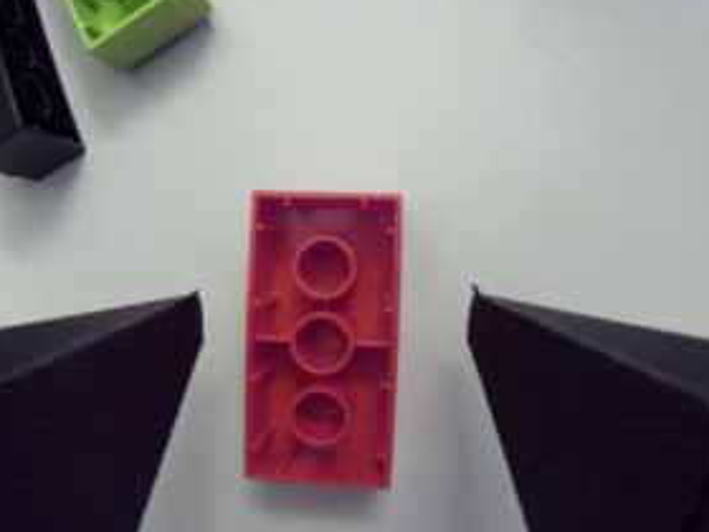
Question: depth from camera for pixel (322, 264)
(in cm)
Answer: 11.9 cm

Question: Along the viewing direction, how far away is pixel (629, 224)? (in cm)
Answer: 13.4 cm

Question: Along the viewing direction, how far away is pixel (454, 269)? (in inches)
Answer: 5.4 in

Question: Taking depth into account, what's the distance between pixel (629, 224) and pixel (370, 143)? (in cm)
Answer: 6.9 cm

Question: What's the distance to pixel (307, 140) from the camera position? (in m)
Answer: 0.139 m

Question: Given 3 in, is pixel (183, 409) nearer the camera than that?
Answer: no

